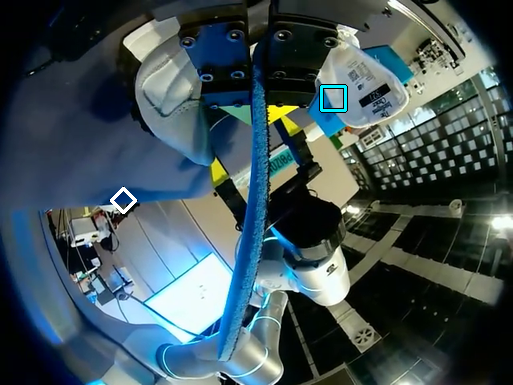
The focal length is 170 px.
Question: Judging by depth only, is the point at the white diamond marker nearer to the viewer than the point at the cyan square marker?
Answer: No

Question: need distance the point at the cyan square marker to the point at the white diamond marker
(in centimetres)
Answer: 42.6

